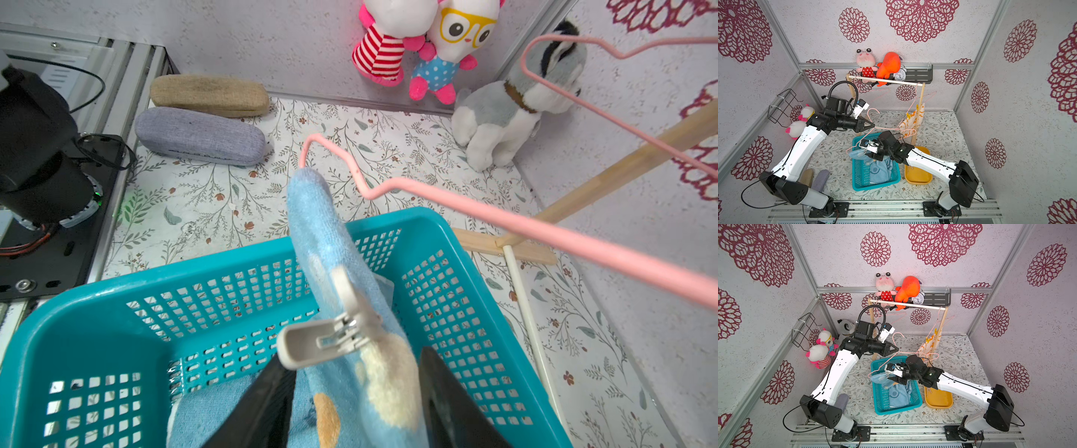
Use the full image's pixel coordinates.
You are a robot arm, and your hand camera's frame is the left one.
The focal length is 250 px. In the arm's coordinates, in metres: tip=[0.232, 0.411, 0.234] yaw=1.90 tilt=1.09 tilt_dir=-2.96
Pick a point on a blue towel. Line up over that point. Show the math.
Blue towel: at (322, 232)
Going straight down, the gripper lands at: (302, 389)
Error right in the image ≈ -0.015 m, ignoring height (the point only appears right of the landing spot because of the viewpoint)
Error up in the image ≈ 0.063 m
Image right, in the arm's axes = (cos(yaw), sin(yaw)) = (cos(1.90), sin(1.90)) = (-0.323, 0.946)
Image up, in the arm's axes = (-sin(yaw), cos(yaw)) = (-0.946, -0.323)
Move = error right · image right + error up · image up = -0.015 · (-0.323, 0.946) + 0.063 · (-0.946, -0.323) = (-0.055, -0.035) m
Goal = tip + move = (0.232, 0.411) + (-0.055, -0.035) = (0.177, 0.376) m
Distance to move = √((-0.055)² + (-0.035)²) = 0.065 m
Already lined up (within 0.02 m)? 0.065 ≥ 0.02, so no
